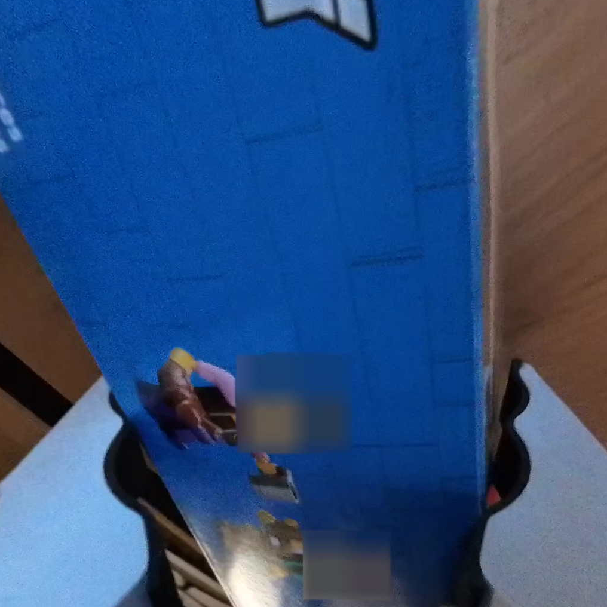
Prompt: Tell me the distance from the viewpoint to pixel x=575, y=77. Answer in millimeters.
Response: around 237 mm

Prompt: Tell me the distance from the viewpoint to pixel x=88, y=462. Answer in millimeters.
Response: around 90 mm

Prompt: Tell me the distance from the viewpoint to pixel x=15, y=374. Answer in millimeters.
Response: around 580 mm

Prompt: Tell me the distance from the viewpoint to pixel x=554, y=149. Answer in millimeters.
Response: around 250 mm

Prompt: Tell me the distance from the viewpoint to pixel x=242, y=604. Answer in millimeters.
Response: around 128 mm

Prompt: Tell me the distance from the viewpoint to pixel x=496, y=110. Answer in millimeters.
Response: around 253 mm

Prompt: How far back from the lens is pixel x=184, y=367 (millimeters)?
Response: around 87 mm

